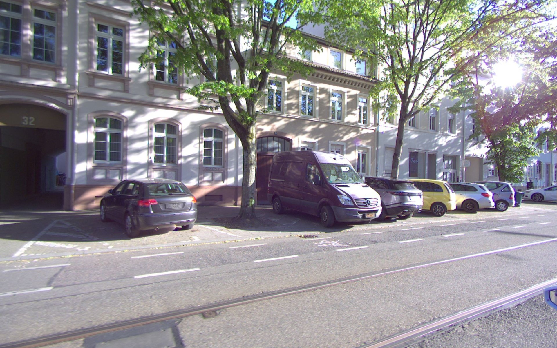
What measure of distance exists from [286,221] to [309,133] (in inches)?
304

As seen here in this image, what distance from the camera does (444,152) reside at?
914 inches

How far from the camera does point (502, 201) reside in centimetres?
1578

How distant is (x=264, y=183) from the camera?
50.9ft

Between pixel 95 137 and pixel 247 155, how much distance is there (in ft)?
23.7

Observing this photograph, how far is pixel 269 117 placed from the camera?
50.4 ft

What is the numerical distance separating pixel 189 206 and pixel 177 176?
5839mm

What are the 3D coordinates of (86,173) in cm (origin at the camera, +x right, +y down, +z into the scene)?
(-781, -9, 1145)

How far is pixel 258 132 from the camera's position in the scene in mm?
15044

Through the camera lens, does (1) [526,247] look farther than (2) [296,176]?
No

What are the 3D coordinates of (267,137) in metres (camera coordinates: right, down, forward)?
(-0.72, -2.09, 16.01)

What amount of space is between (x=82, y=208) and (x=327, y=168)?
987cm

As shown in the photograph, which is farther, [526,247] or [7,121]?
[7,121]

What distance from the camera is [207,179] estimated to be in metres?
13.8

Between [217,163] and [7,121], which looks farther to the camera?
[217,163]

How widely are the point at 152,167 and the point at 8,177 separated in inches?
263

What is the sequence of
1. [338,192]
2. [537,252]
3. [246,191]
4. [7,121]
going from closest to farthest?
[537,252], [338,192], [246,191], [7,121]

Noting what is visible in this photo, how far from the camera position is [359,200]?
916cm

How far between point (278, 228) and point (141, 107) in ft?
26.8

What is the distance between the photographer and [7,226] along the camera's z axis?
798 cm

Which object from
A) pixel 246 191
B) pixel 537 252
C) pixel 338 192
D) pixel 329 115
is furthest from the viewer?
pixel 329 115

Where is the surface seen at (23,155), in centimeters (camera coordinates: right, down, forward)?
(-1334, -101, 1481)

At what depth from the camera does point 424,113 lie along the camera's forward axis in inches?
855
